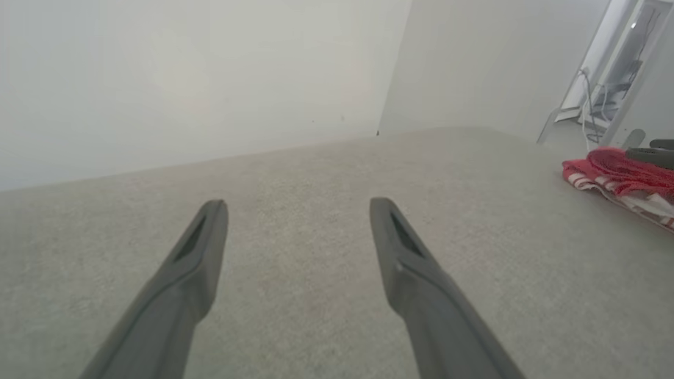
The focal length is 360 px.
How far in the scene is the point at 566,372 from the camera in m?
0.195

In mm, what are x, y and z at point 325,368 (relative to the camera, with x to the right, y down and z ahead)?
(-5, 81, 166)

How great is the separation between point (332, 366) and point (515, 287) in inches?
5.44

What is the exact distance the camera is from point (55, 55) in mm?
347

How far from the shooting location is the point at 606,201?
0.394 metres

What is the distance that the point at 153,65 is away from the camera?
0.416 m

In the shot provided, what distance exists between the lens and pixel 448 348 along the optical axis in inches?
2.62

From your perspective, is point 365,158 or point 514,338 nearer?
point 514,338

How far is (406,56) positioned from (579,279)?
21.27 inches

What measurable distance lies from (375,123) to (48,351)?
651 millimetres

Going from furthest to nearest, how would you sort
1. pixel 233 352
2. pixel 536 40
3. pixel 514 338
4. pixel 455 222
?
pixel 536 40, pixel 455 222, pixel 514 338, pixel 233 352

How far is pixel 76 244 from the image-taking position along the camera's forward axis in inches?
7.76

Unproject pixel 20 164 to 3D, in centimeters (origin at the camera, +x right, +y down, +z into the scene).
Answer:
(-36.1, -2.8, 37.4)

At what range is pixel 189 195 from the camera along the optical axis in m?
0.260

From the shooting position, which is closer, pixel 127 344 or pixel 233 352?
pixel 127 344

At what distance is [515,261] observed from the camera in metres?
0.263

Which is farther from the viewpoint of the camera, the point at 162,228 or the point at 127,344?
the point at 162,228

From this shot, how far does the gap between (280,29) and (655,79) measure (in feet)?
4.267

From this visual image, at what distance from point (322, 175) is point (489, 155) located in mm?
233

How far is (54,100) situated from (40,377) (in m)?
0.351

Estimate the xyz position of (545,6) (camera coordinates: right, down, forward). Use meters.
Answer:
(0.531, -0.465, 0.923)

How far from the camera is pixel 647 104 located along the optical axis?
122.2cm

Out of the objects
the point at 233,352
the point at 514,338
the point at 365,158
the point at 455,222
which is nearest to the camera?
the point at 233,352
